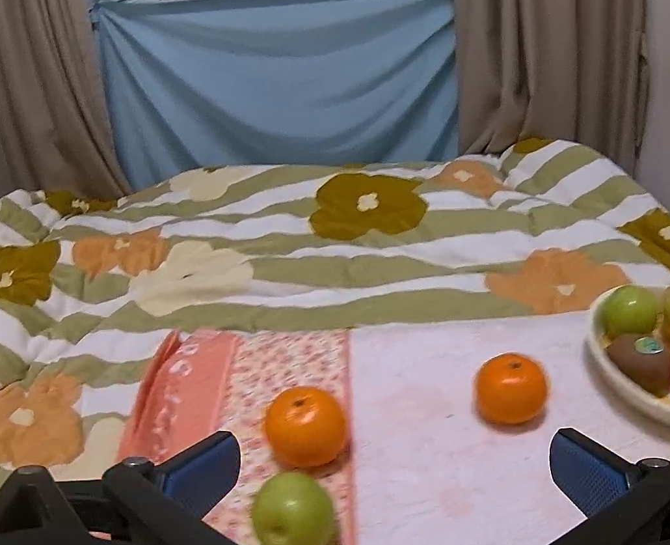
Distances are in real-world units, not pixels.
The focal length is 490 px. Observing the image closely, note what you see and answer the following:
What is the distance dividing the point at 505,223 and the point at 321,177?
0.47 meters

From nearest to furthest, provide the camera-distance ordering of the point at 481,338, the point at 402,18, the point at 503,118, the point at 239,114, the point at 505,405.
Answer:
1. the point at 505,405
2. the point at 481,338
3. the point at 503,118
4. the point at 402,18
5. the point at 239,114

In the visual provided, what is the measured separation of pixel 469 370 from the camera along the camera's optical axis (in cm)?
40.3

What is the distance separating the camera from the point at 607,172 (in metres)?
1.10

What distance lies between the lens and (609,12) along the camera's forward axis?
3.935 feet

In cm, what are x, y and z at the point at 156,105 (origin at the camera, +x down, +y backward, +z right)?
(-56.2, -148.8, -60.4)

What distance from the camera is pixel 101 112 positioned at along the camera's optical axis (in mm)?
1376

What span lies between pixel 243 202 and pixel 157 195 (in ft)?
1.16

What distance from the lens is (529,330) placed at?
1.438 ft

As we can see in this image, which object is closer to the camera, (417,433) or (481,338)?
(417,433)

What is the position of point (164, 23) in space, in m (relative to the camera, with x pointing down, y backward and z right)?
(-0.809, -1.361, -0.569)

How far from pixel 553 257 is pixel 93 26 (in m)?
1.53

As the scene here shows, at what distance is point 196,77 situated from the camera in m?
1.46

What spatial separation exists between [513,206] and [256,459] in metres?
0.89

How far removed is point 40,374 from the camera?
762 mm

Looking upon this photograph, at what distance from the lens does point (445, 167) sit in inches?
52.61

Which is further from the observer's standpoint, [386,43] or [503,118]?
[386,43]

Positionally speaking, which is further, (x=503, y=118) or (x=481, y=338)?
(x=503, y=118)

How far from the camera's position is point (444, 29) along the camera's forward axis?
141.0cm

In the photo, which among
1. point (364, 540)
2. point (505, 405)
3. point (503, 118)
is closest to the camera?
point (364, 540)

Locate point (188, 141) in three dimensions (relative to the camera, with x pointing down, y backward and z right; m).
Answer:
(-0.446, -1.558, -0.498)

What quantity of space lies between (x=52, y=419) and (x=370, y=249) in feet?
2.18

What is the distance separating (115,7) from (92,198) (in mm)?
640
